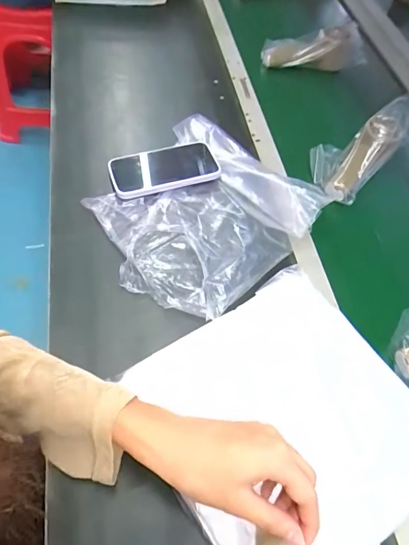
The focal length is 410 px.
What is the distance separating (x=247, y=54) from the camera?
3.297 ft

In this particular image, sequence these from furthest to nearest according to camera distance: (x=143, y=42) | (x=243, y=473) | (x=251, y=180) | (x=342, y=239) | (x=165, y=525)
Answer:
(x=143, y=42) → (x=342, y=239) → (x=251, y=180) → (x=165, y=525) → (x=243, y=473)

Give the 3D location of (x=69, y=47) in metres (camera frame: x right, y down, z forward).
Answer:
(-0.244, -0.408, 0.736)

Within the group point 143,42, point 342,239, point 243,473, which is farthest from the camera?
point 143,42

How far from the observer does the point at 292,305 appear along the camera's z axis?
18.41 inches

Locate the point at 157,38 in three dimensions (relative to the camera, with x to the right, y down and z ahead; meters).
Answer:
(-0.082, -0.412, 0.716)

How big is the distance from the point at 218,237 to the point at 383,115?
0.314 meters

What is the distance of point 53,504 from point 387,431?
0.326 metres

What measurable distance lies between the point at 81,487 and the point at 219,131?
0.492 metres

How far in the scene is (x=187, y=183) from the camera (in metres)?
0.562

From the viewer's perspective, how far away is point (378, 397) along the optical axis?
1.397ft

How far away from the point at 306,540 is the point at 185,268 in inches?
12.13

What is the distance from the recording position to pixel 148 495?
1.236ft

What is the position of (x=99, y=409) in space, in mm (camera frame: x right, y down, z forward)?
(-77, 100, 298)

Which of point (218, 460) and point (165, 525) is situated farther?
point (165, 525)

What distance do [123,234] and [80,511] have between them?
30.0 cm

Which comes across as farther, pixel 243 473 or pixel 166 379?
pixel 166 379

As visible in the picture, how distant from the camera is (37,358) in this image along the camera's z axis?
33.5cm

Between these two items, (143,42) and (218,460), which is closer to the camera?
(218,460)

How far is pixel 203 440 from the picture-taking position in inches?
11.35

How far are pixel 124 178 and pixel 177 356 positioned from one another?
0.263 metres

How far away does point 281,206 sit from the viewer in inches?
21.01

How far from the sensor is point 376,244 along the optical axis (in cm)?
64.5
